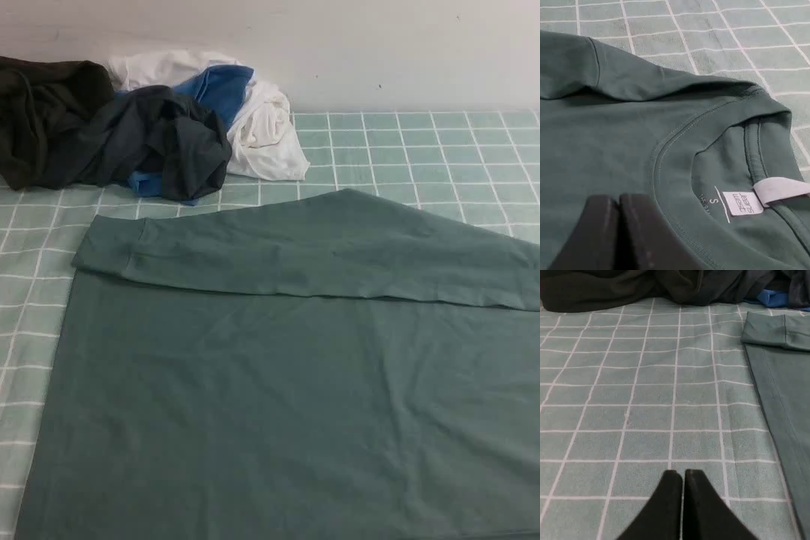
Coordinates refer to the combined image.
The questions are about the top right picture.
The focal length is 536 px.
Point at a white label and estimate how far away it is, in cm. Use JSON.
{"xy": [744, 202], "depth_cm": 32.4}
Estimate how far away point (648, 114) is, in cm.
40.4
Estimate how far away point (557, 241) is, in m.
0.307
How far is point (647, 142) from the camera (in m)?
0.376
